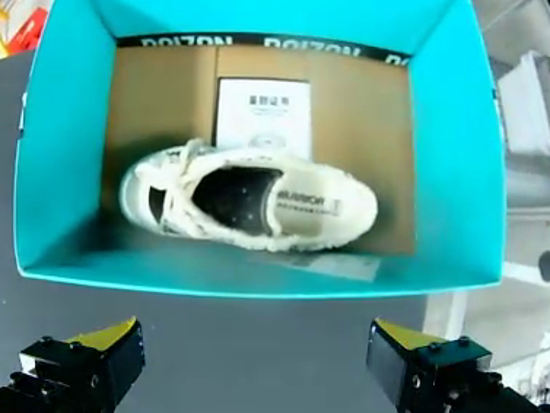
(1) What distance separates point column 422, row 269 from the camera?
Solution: 27.2 cm
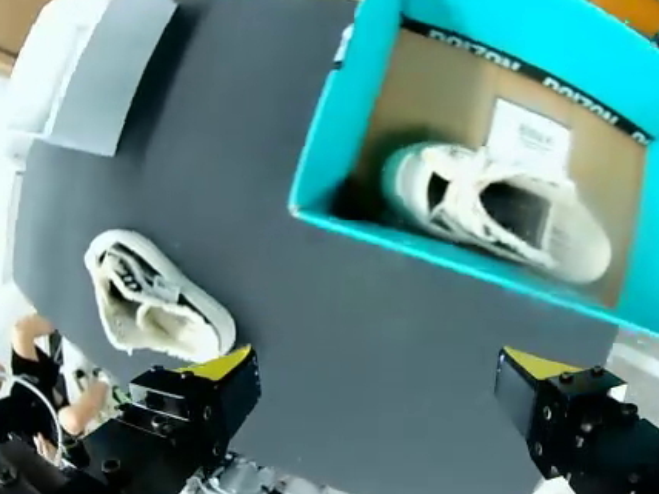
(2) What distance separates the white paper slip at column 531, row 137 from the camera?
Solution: 32.1 cm
